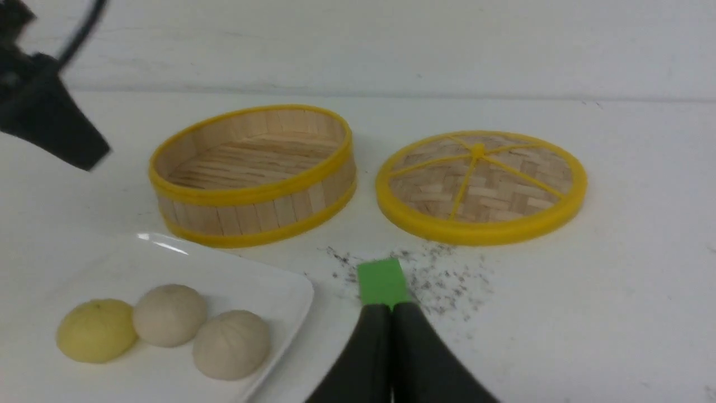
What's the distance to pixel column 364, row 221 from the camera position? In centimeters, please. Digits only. 53.2
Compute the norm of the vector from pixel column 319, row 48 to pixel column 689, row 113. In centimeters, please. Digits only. 54.2
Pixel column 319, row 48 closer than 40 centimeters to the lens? No.
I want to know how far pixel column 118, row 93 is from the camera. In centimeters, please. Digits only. 97.1
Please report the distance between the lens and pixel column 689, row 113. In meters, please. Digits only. 0.672
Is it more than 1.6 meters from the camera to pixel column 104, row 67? No.
